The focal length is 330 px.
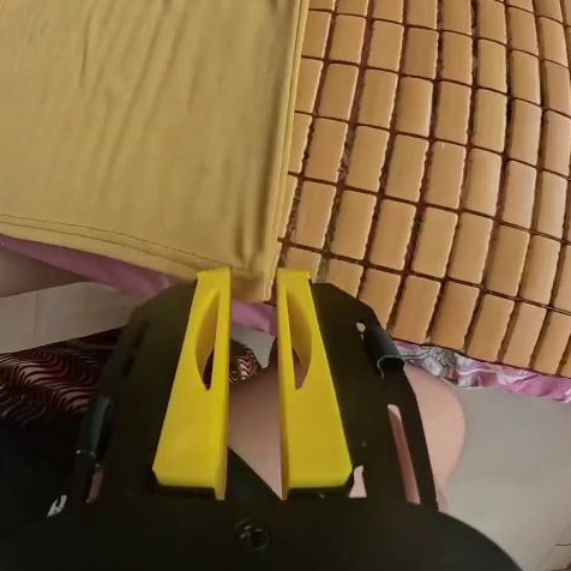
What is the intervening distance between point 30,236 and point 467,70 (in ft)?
1.177

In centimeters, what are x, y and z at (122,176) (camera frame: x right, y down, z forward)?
(-11.6, -7.8, 21.5)

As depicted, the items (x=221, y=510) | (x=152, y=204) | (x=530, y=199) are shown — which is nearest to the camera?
(x=221, y=510)

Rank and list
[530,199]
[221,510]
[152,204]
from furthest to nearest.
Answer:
[152,204] → [530,199] → [221,510]

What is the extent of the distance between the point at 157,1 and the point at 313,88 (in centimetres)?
15.7

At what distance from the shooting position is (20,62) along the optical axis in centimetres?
23.5

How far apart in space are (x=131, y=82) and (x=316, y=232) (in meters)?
0.179

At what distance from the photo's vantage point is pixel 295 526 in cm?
4.7

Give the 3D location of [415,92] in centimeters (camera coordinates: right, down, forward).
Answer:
(7.9, -11.2, 17.2)

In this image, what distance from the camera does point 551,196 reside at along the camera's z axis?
161 mm

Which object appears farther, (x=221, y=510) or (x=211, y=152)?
(x=211, y=152)

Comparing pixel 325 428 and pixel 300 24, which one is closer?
pixel 325 428

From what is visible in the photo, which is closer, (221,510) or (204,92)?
(221,510)

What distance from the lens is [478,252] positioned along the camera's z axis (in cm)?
17.4

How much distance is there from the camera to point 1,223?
0.253 meters

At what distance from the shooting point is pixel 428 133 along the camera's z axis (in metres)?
0.174

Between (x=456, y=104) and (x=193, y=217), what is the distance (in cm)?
17.7

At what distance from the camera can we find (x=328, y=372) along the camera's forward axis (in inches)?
3.15

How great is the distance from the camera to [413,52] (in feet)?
0.556

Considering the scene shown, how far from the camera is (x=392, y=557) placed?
0.140ft

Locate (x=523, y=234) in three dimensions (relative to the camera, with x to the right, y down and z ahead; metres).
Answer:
(0.138, -0.027, 0.167)

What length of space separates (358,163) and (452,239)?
0.069 meters

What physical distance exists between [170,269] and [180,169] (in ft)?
0.218
